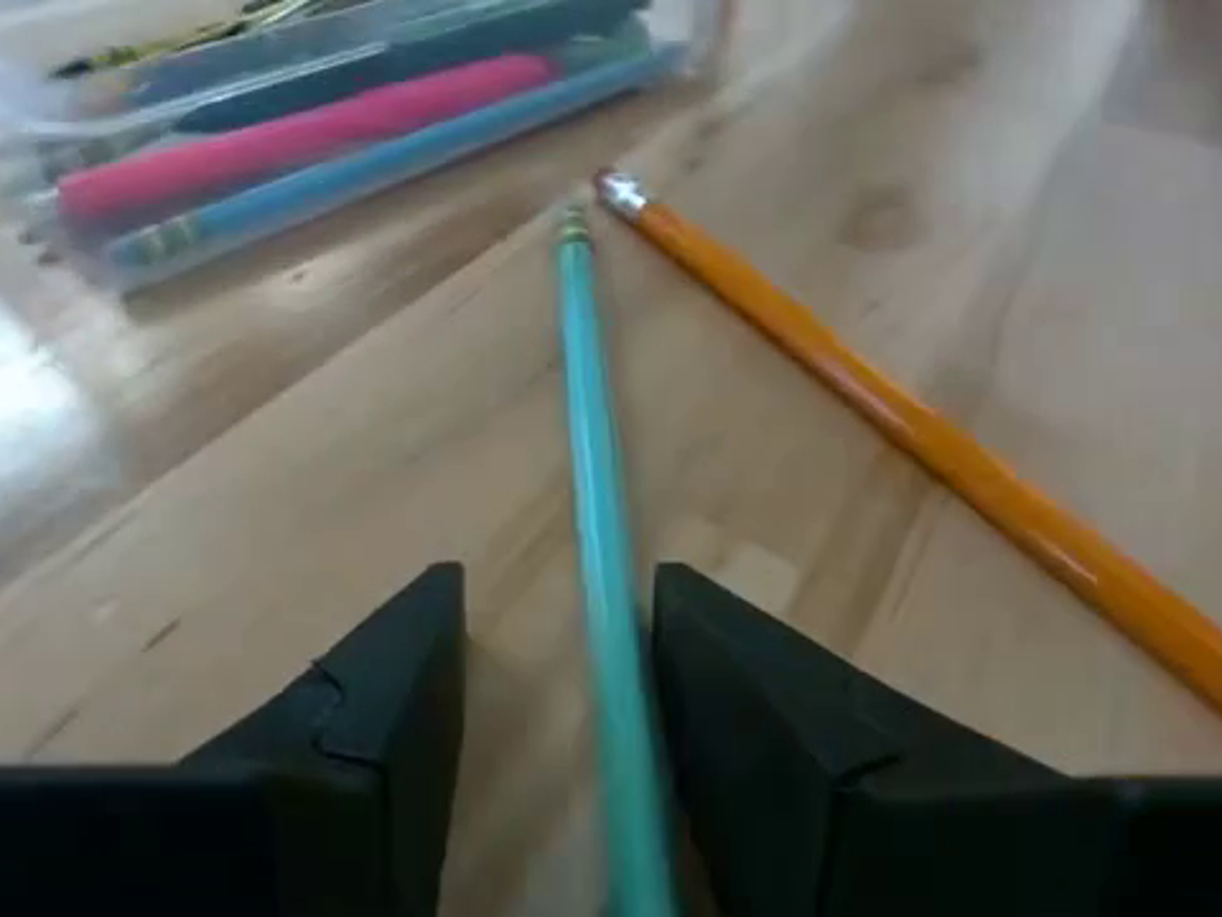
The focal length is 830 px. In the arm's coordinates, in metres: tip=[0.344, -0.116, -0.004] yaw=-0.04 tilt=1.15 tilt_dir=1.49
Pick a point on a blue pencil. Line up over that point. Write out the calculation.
Blue pencil: pixel (360, 177)
Where the gripper would land: (563, 627)
Gap right in the picture: about -0.041 m
Gap up in the picture: about 0.115 m
Picture right, in the arm's axes = (cos(yaw), sin(yaw)) = (cos(-0.04), sin(-0.04)) = (0.999, -0.040)
Picture up, in the arm's axes = (-sin(yaw), cos(yaw)) = (0.040, 0.999)
Move = gap right * picture right + gap up * picture up = -0.041 * (0.999, -0.040) + 0.115 * (0.040, 0.999) = (-0.036, 0.117) m
New position = tip + move = (0.344, -0.116) + (-0.036, 0.117) = (0.308, 0.001) m
Length of the move = sqrt((-0.036)^2 + 0.117^2) = 0.122 m
Lined up before moving (within 0.02 m)? 0.122 >= 0.02, so no
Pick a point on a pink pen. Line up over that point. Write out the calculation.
Pink pen: pixel (296, 149)
Where the gripper would land: (563, 627)
Gap right in the picture: about -0.056 m
Gap up in the picture: about 0.124 m
Picture right, in the arm's axes = (cos(yaw), sin(yaw)) = (cos(-0.04), sin(-0.04)) = (0.999, -0.040)
Picture up, in the arm's axes = (-sin(yaw), cos(yaw)) = (0.040, 0.999)
Move = gap right * picture right + gap up * picture up = -0.056 * (0.999, -0.040) + 0.124 * (0.040, 0.999) = (-0.051, 0.126) m
New position = tip + move = (0.344, -0.116) + (-0.051, 0.126) = (0.293, 0.010) m
Length of the move = sqrt((-0.051)^2 + 0.126^2) = 0.136 m
Lined up before moving (within 0.02 m)? 0.136 >= 0.02, so no
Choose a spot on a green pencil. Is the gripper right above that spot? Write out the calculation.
Green pencil: pixel (594, 485)
Where the gripper would land: (563, 627)
Gap right in the picture: about 0.006 m
Gap up in the picture: about 0.023 m
Picture right, in the arm's axes = (cos(yaw), sin(yaw)) = (cos(-0.04), sin(-0.04)) = (0.999, -0.040)
Picture up, in the arm's axes = (-sin(yaw), cos(yaw)) = (0.040, 0.999)
Move = gap right * picture right + gap up * picture up = 0.006 * (0.999, -0.040) + 0.023 * (0.040, 0.999) = (0.007, 0.023) m
New position = tip + move = (0.344, -0.116) + (0.007, 0.023) = (0.351, -0.093) m
Length of the move = sqrt(0.007^2 + 0.023^2) = 0.024 m
Lined up (within 0.02 m)? 0.024 >= 0.02, so no
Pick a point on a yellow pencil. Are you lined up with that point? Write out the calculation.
Yellow pencil: pixel (945, 447)
Where the gripper would land: (563, 627)
Gap right in the picture: about 0.064 m
Gap up in the picture: about 0.033 m
Picture right, in the arm's axes = (cos(yaw), sin(yaw)) = (cos(-0.04), sin(-0.04)) = (0.999, -0.040)
Picture up, in the arm's axes = (-sin(yaw), cos(yaw)) = (0.040, 0.999)
Move = gap right * picture right + gap up * picture up = 0.064 * (0.999, -0.040) + 0.033 * (0.040, 0.999) = (0.065, 0.030) m
New position = tip + move = (0.344, -0.116) + (0.065, 0.030) = (0.409, -0.086) m
Length of the move = sqrt(0.065^2 + 0.030^2) = 0.072 m
Lined up (within 0.02 m)? 0.072 >= 0.02, so no
